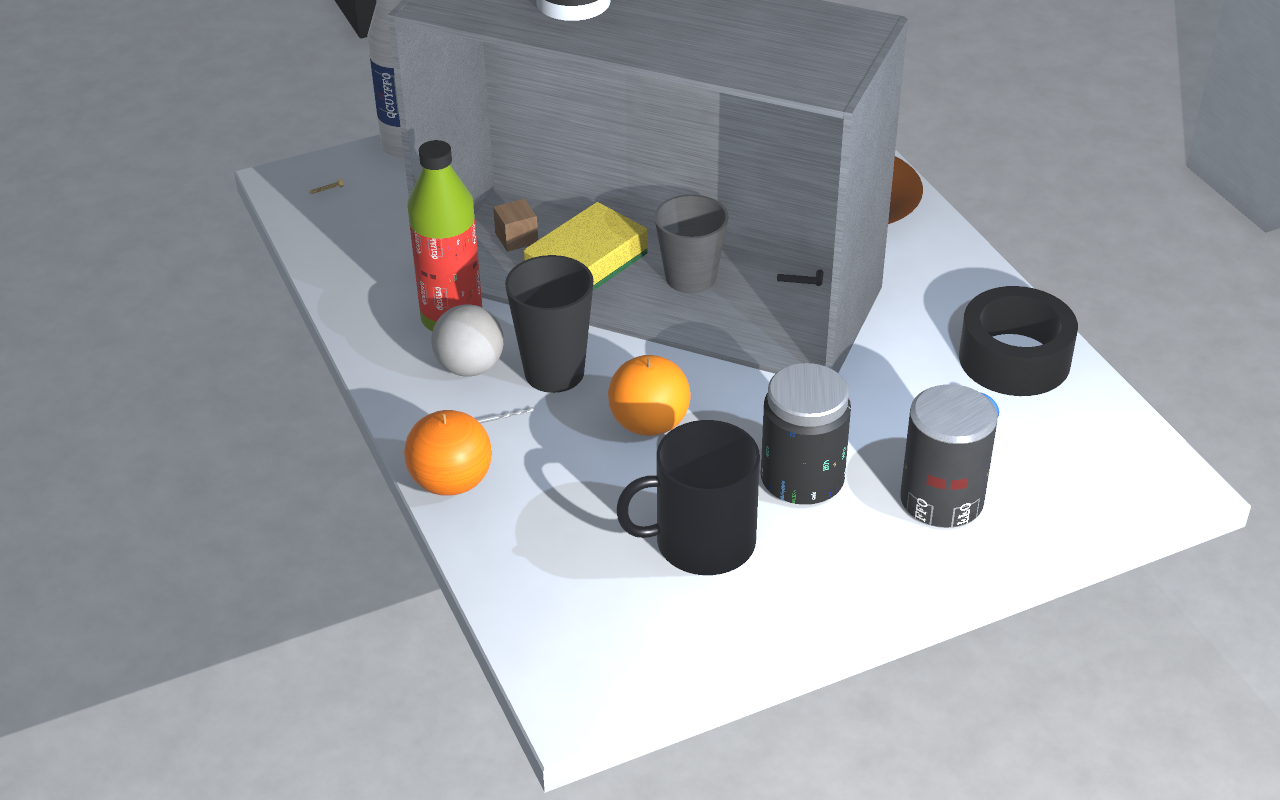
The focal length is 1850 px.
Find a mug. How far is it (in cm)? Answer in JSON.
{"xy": [699, 514], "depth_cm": 153.9}
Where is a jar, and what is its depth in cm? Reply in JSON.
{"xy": [805, 434], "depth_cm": 158.4}
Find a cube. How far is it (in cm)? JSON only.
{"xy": [515, 224], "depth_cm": 189.9}
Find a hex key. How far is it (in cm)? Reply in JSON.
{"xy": [802, 279], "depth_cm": 186.9}
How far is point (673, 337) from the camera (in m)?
1.812
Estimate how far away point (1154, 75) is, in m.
3.798
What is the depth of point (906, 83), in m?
3.786
